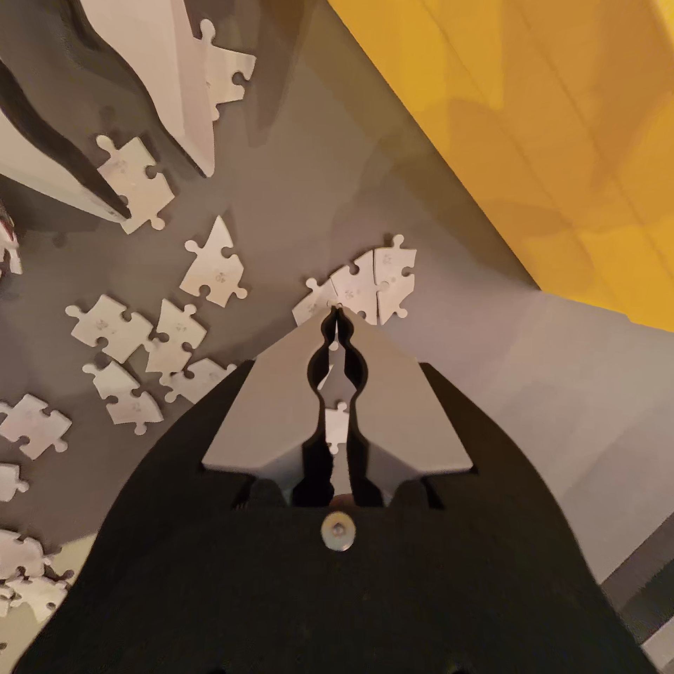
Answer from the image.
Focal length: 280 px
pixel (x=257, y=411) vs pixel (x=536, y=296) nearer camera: Pixel (x=257, y=411)
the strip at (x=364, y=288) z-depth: 0.155 meters
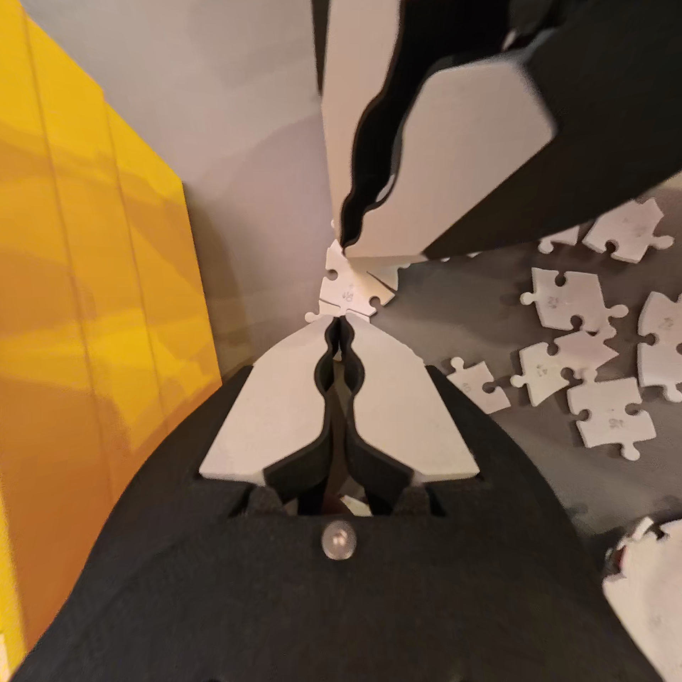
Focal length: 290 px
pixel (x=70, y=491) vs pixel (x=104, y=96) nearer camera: Pixel (x=70, y=491)
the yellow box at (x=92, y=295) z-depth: 0.085 meters
